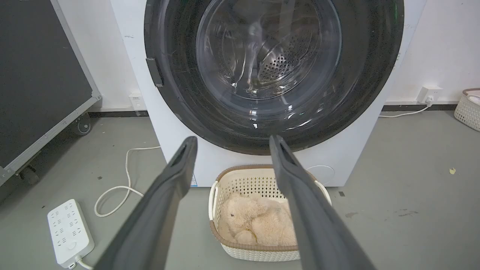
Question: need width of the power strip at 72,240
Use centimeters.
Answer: 11.0 cm

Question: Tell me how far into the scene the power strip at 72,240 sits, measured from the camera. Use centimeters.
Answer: 53.8 cm

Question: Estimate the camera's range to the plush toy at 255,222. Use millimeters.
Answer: 484 mm

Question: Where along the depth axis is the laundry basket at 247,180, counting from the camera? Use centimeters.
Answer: 59.7 cm

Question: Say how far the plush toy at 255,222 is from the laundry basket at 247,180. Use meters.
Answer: 0.140 m

